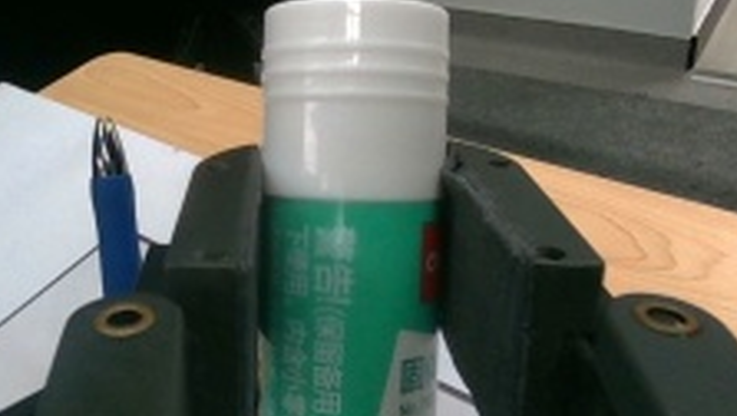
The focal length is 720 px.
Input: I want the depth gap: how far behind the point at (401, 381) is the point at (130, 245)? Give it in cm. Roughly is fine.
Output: 10 cm
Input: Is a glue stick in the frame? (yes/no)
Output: yes
